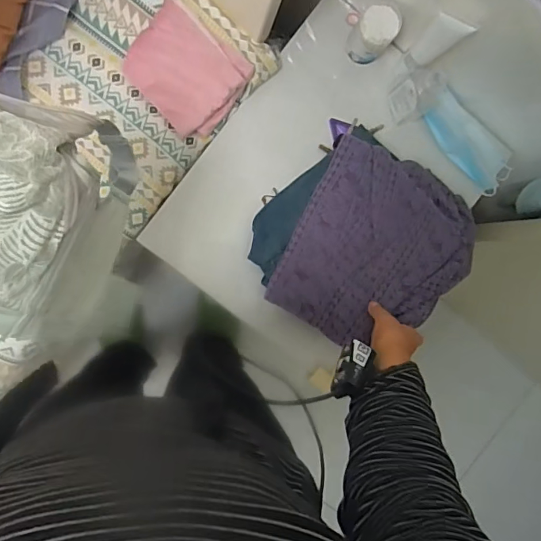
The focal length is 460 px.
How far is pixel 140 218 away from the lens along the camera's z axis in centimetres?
68.8

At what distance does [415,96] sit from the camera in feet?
2.138

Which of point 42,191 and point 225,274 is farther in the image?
point 225,274

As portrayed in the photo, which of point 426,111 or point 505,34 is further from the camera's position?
point 426,111

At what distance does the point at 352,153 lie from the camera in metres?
0.648

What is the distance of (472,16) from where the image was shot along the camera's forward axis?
583 mm

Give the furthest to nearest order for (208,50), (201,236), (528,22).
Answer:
(201,236)
(208,50)
(528,22)

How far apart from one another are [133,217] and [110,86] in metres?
0.188

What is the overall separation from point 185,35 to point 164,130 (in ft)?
0.417

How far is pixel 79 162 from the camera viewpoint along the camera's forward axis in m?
0.370

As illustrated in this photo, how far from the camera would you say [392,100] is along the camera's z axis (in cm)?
71.1

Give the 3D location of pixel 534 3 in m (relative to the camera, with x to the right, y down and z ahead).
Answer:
(0.279, -0.284, 0.512)

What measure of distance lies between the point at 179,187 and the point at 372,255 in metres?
0.301

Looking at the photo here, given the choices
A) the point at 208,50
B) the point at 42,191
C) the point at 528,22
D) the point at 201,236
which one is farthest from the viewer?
the point at 201,236

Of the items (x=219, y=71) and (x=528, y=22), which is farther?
(x=219, y=71)

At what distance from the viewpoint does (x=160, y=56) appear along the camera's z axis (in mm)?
641

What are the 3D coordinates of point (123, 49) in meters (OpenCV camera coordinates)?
(-0.212, -0.314, 0.655)

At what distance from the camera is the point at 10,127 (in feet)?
1.113

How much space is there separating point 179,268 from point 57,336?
373mm

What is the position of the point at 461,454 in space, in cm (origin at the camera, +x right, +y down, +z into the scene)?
(74.8, 72.7, 182.9)

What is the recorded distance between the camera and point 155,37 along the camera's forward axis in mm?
633

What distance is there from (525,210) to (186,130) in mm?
519

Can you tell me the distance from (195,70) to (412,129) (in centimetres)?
33.8
